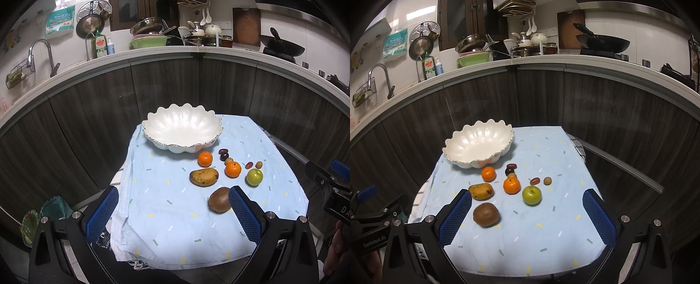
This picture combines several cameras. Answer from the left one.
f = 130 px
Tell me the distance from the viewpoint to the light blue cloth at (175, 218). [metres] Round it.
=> 0.27 m
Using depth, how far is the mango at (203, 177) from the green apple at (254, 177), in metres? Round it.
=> 0.14 m
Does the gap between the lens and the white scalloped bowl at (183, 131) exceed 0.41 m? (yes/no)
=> yes
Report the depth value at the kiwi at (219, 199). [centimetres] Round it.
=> 26 cm
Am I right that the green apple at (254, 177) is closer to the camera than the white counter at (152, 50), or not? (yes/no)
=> yes
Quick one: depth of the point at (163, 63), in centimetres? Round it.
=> 59 cm
